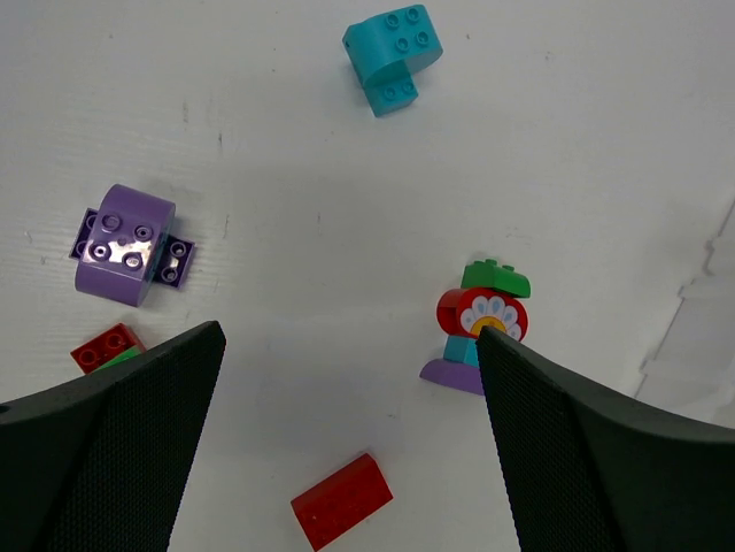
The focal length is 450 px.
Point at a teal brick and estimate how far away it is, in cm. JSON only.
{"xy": [393, 59], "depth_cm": 28.9}
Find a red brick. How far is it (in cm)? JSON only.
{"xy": [341, 500], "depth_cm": 30.3}
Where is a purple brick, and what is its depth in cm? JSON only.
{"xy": [124, 244], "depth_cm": 23.5}
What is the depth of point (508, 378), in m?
0.12
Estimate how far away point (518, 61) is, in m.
0.39
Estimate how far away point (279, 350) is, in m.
0.31
